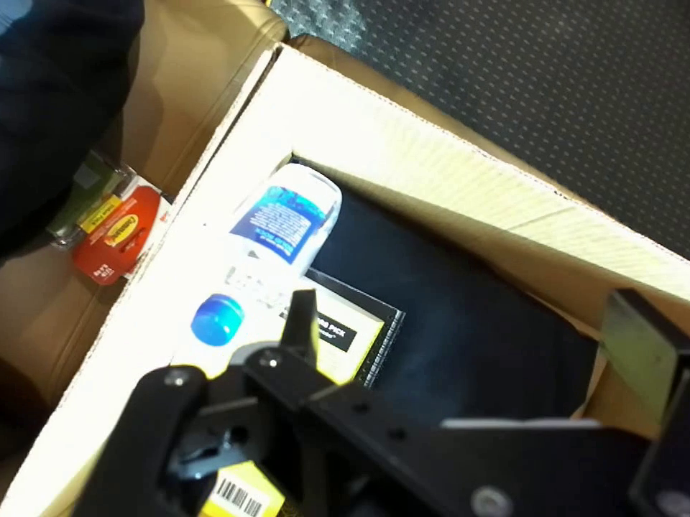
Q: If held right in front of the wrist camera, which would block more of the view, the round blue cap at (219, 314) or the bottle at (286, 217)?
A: The bottle
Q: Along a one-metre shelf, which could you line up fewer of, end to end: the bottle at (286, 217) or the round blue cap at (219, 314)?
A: The bottle
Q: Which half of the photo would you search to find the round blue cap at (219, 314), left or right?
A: Left
